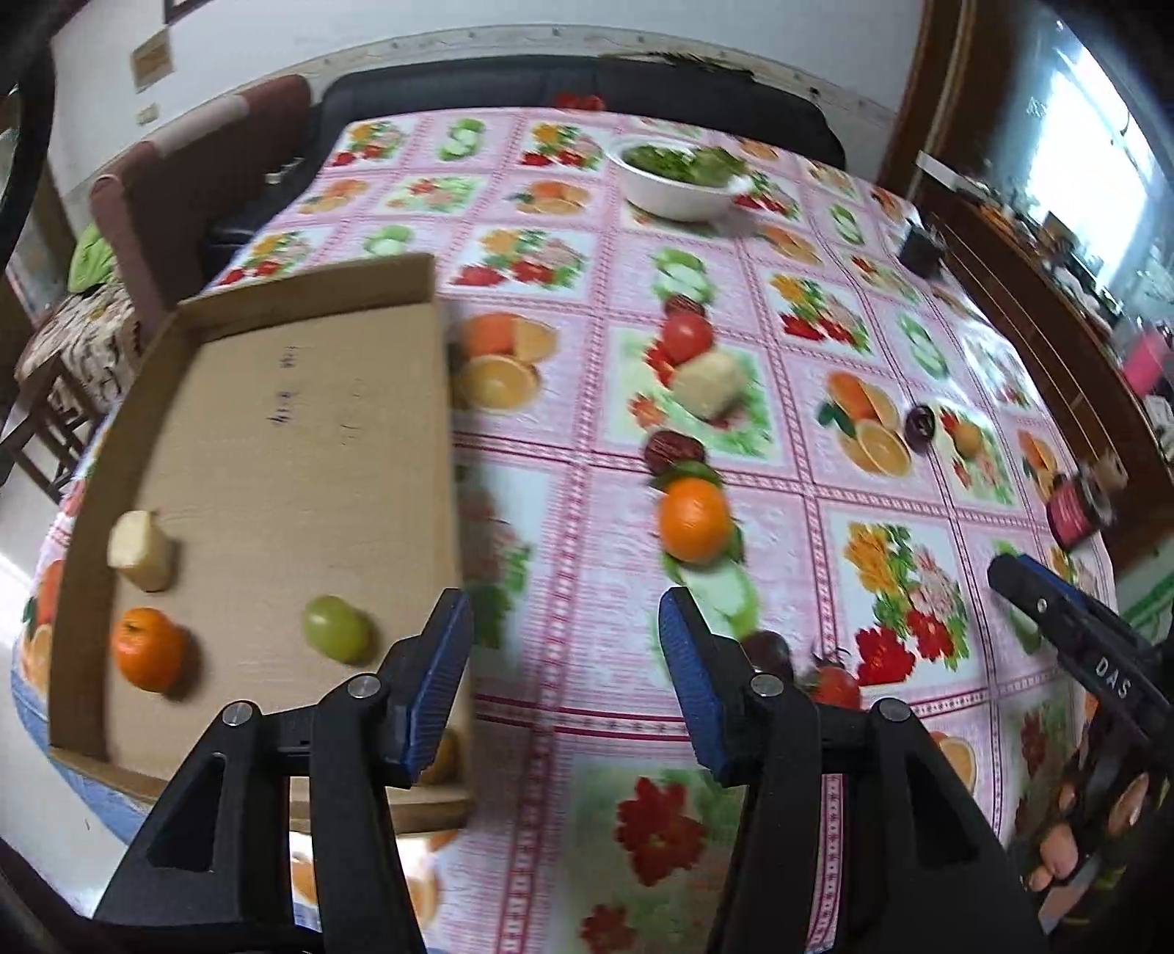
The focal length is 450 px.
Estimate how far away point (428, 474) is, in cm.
20.2
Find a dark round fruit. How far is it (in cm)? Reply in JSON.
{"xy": [666, 450], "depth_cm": 20.6}
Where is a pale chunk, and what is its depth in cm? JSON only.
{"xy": [709, 382], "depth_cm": 22.4}
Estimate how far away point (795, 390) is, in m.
0.260
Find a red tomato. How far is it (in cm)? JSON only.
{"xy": [688, 337], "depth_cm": 24.4}
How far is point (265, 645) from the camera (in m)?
0.147
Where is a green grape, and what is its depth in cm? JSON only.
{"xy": [336, 627], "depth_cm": 14.1}
